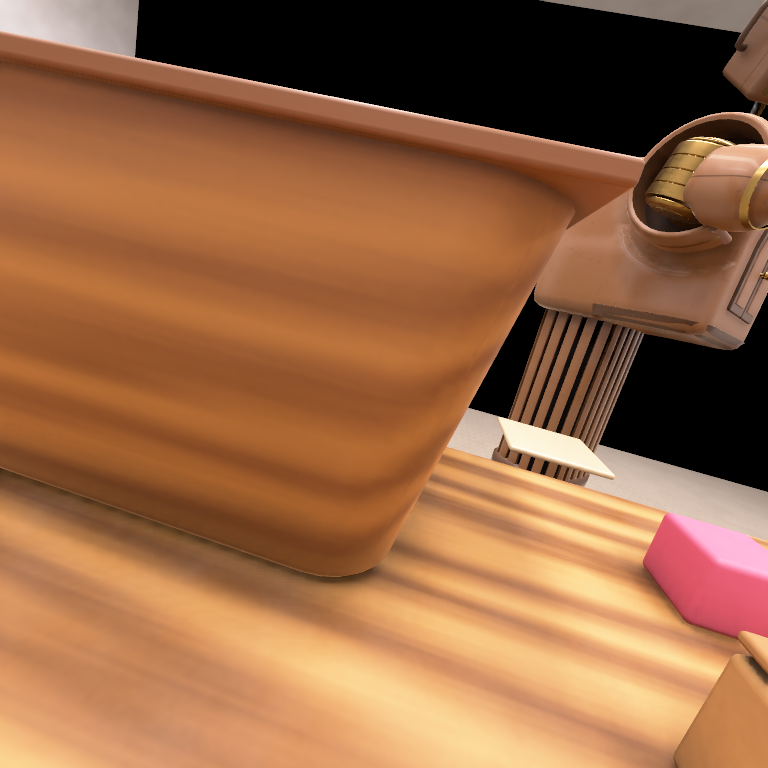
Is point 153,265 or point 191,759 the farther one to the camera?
point 153,265

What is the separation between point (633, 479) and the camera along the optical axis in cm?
335.7

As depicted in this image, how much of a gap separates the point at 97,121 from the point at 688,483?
187.35 inches

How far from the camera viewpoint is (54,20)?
323.3 centimetres

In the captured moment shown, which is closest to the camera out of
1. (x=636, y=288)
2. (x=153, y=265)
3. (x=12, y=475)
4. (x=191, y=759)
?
(x=191, y=759)

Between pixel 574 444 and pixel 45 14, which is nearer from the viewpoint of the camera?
pixel 574 444

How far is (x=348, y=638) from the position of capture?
0.174 meters

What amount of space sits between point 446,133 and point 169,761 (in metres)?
0.211

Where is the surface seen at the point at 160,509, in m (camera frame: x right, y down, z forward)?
(-0.119, 0.067, 0.201)

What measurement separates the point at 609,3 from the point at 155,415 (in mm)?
5211

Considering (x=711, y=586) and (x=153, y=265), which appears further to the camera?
(x=711, y=586)

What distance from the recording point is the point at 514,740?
14.9 centimetres

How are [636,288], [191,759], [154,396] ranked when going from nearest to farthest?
[191,759] → [154,396] → [636,288]

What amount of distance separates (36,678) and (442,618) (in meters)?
0.167

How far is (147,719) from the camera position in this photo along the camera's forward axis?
0.418 ft

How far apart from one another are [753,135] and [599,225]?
25.4 centimetres

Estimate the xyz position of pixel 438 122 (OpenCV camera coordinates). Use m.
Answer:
(0.016, -0.077, 0.111)

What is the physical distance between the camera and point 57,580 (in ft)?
0.548

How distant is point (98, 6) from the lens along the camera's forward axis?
3532mm

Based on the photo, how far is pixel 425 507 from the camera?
11.79 inches

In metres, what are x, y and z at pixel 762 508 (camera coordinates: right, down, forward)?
(3.470, 1.141, 3.453)

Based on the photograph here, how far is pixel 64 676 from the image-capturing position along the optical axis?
13.3cm

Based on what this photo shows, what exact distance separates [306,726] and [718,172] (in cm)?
79.0
